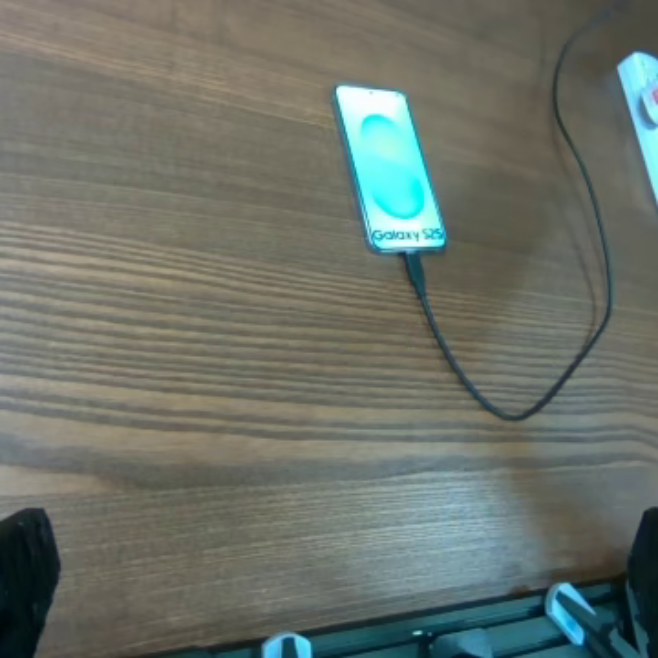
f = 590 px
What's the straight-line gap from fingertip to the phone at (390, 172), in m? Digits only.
0.41

